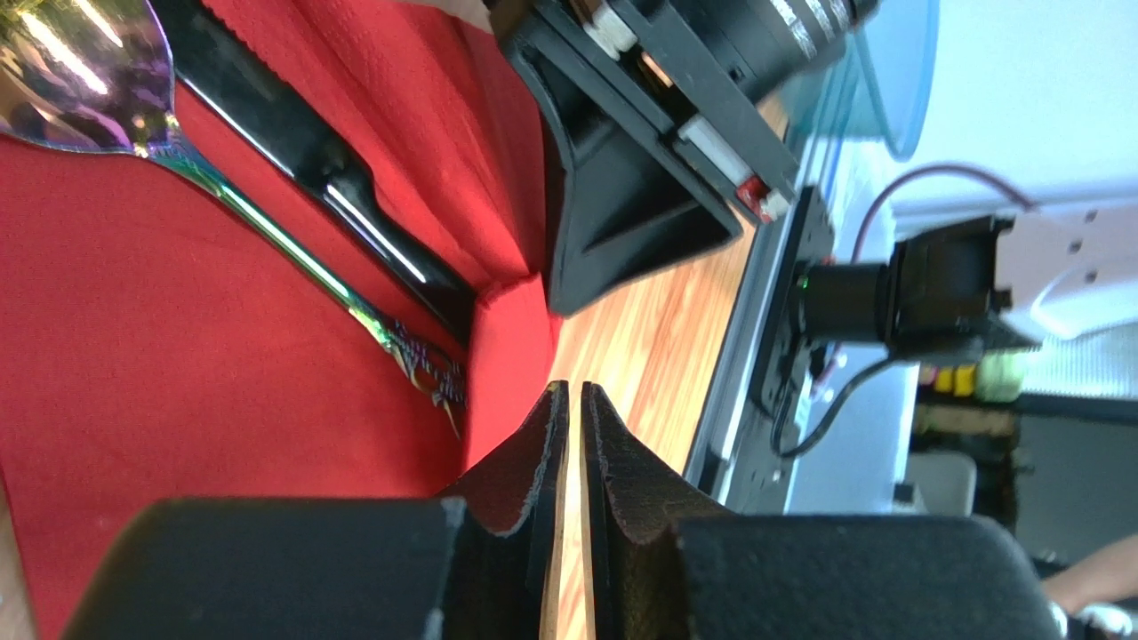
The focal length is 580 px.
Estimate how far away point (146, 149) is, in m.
0.13
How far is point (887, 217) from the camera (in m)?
0.68
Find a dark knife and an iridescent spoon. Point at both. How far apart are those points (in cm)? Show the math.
Dark knife: pixel (223, 72), depth ≈ 14.1 cm
Iridescent spoon: pixel (84, 52), depth ≈ 12.0 cm
Difference in the image plane ≈ 1.7 cm
Depth difference = 14.1 − 12.0 = 2.1 cm
Distance = √(difference in the image plane² + depth difference²) = √(1.7² + 2.1²) = 2.7 cm
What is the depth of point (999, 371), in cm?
344.7
